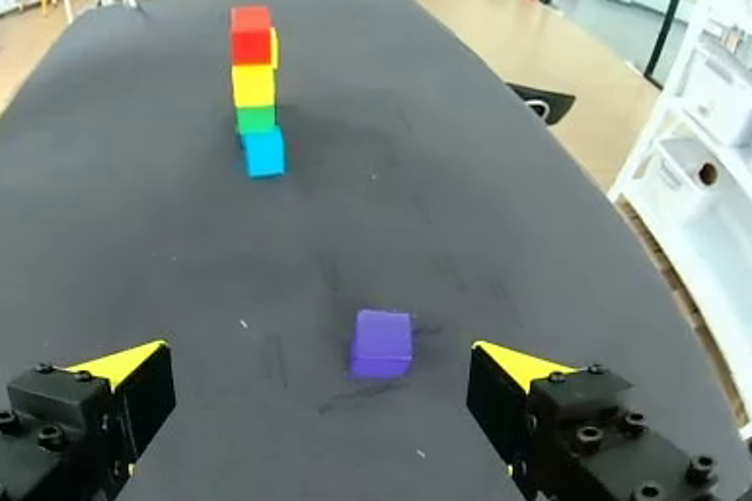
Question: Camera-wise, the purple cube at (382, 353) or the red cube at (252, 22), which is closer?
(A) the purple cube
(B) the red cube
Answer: (A)

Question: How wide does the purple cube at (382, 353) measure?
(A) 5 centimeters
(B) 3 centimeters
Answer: (B)

